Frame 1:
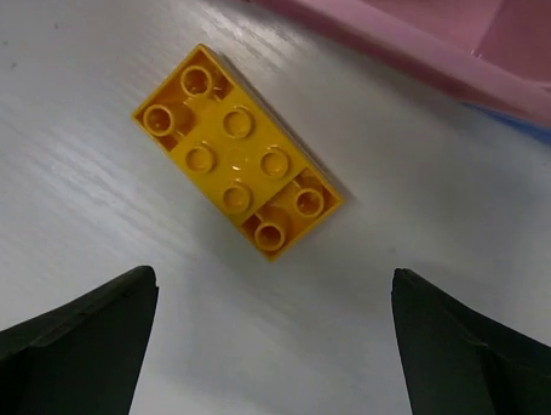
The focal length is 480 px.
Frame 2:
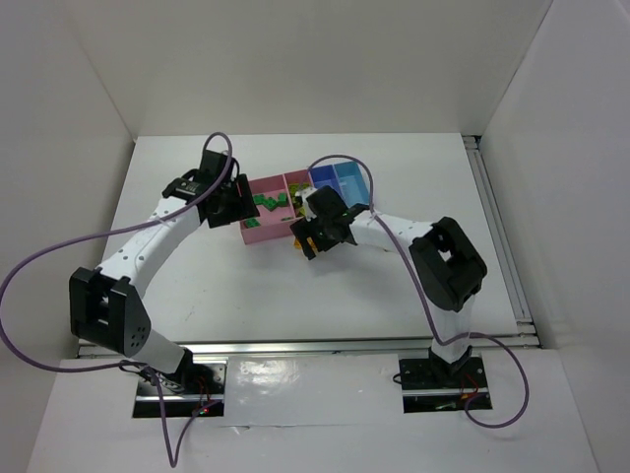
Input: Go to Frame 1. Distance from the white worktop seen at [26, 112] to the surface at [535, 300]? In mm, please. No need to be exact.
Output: From the surface at [535, 300] to the white worktop seen at [26, 112] it is 194 millimetres.
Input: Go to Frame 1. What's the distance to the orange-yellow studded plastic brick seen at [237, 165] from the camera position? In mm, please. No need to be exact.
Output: The camera is separated from the orange-yellow studded plastic brick seen at [237, 165] by 147 millimetres.
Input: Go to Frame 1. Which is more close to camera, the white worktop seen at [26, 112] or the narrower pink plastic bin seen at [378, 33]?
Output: When the white worktop seen at [26, 112] and the narrower pink plastic bin seen at [378, 33] are compared by distance to the camera, the closer is the narrower pink plastic bin.
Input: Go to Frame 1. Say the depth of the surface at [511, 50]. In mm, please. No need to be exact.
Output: The range from the camera to the surface at [511, 50] is 116 millimetres.
